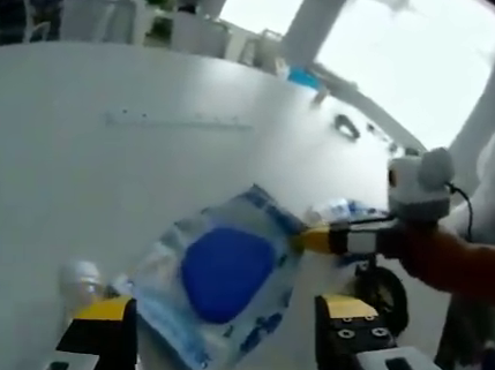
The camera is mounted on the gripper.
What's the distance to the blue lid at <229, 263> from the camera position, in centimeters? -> Looks like 22.8 cm.
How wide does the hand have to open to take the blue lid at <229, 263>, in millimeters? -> 76 mm, roughly.
